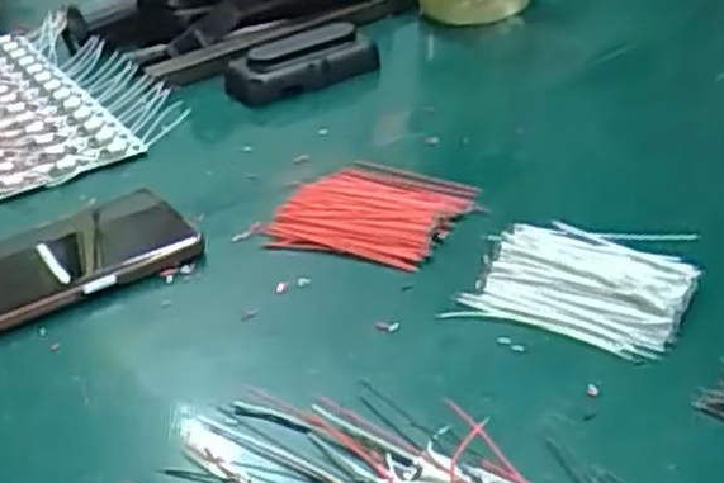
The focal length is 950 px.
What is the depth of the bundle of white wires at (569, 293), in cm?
43.8
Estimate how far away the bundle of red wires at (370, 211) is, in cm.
51.0
